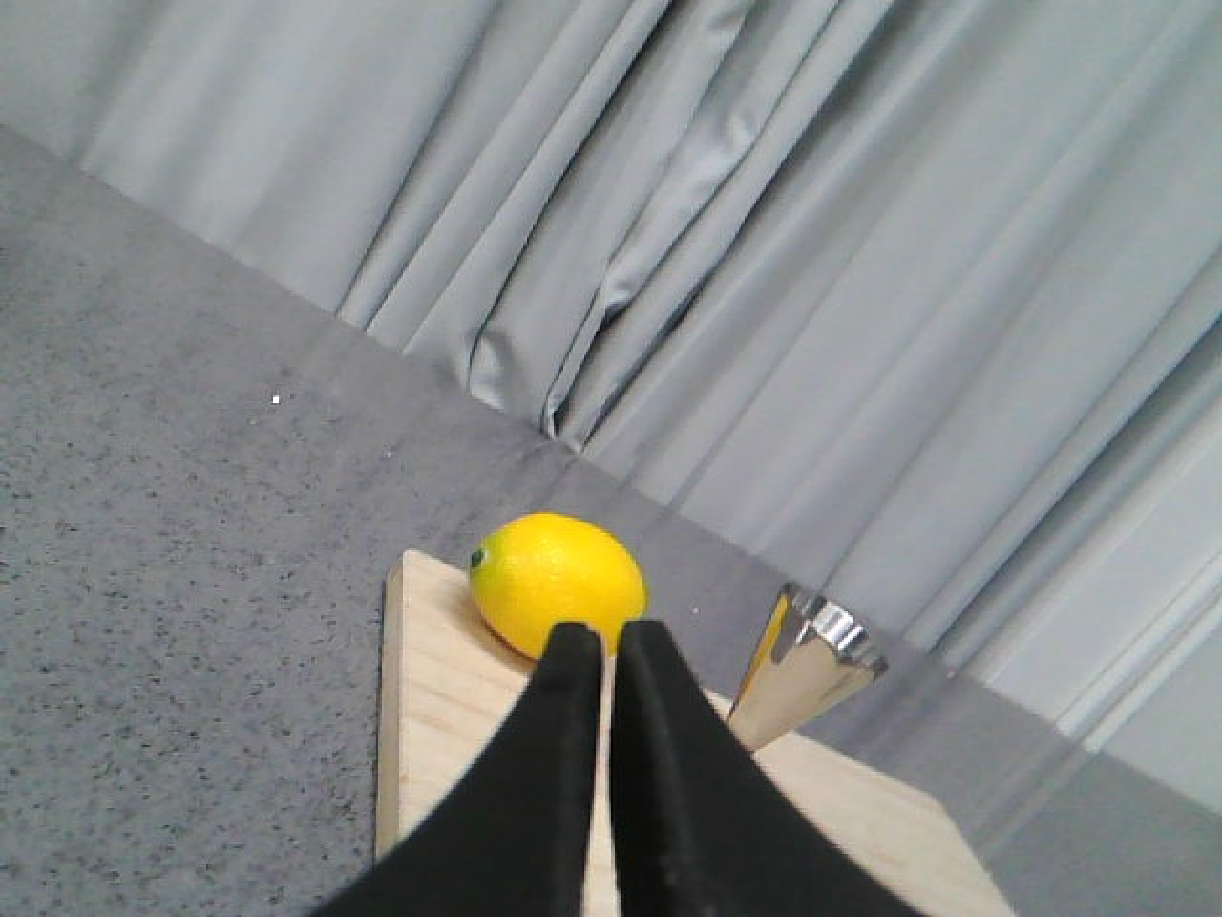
**Suppose an object were set at the exact midpoint of the jigger @ <816, 658> and the lemon @ <548, 568>. Would it show up right of the jigger @ <816, 658> in the image?**
No.

**If the lemon @ <548, 568> and the jigger @ <816, 658> traded places in a tray, with the lemon @ <548, 568> moving to where the jigger @ <816, 658> is, which way in the image would the lemon @ <548, 568> move, left or right?**
Right.

